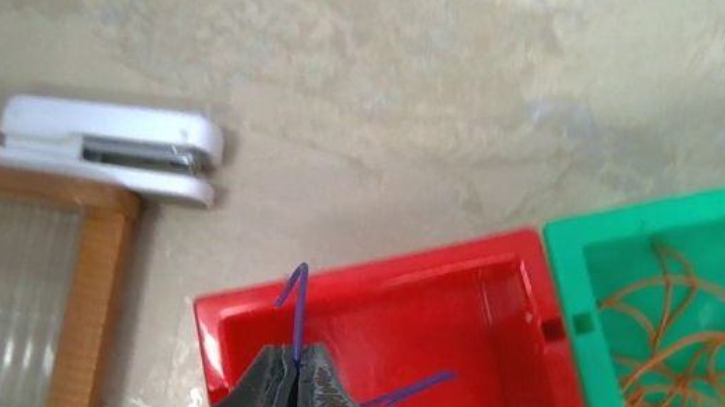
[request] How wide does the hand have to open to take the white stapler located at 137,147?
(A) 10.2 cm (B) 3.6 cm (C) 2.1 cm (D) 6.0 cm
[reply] B
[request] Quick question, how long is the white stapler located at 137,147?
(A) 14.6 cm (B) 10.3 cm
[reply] B
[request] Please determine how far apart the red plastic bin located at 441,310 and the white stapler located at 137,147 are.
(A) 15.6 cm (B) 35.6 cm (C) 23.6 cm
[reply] A
